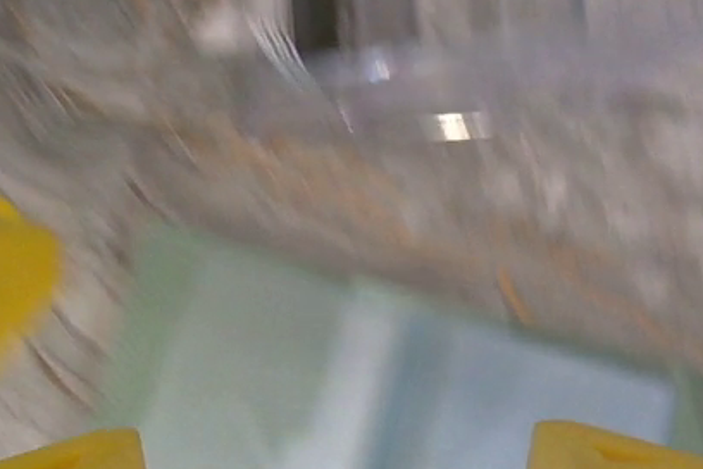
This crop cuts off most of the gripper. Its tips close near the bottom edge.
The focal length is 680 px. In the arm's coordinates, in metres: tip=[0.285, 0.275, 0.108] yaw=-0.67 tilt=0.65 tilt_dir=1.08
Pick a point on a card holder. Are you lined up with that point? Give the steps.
Card holder: pixel (345, 443)
Spot straight below the gripper: (382, 399)
Error right in the picture ≈ -0.010 m
Error up in the picture ≈ -0.012 m
Picture right, in the arm's axes = (cos(yaw), sin(yaw)) = (cos(-0.67), sin(-0.67)) = (0.784, -0.621)
Picture up, in the arm's axes = (-sin(yaw), cos(yaw)) = (0.621, 0.784)
Move = error right × picture right + error up × picture up = -0.010 × (0.784, -0.621) + (-0.012) × (0.621, 0.784) = (-0.015, -0.003) m
Goal = tip + move = (0.285, 0.275) + (-0.015, -0.003) = (0.270, 0.272) m
Length of the move = √((-0.015)² + (-0.003)²) = 0.015 m
Lined up (within 0.02 m)? 0.015 < 0.02, so yes
